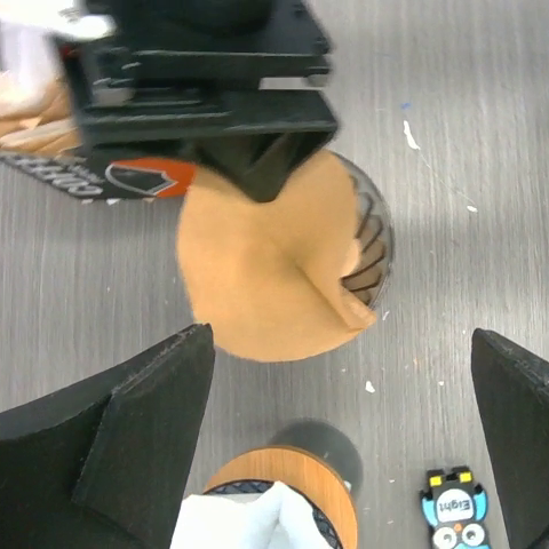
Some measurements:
**Question:** Give the lateral move that would center the gripper on the brown paper coffee filter at [265, 254]. Use mm.
**Answer:** Measured sideways from the fingers, the position of the brown paper coffee filter at [265, 254] is 43mm left.

**Question:** How far does the arm still need to advance before the fingertips are even with the brown paper coffee filter at [265, 254], in mm?
**Answer:** Only counting the approach direction, the brown paper coffee filter at [265, 254] is forward of the fingertip plane by 102mm.

